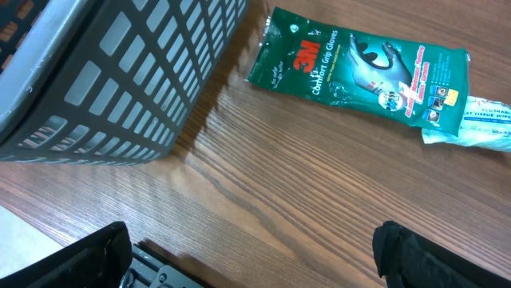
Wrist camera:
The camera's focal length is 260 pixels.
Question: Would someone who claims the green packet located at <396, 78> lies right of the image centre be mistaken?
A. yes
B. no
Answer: B.

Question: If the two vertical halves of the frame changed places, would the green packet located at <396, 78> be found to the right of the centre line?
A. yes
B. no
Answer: B.

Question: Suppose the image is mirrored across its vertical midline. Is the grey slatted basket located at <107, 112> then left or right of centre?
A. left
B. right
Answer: B.

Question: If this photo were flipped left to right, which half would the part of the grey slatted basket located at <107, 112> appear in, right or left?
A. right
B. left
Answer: A.

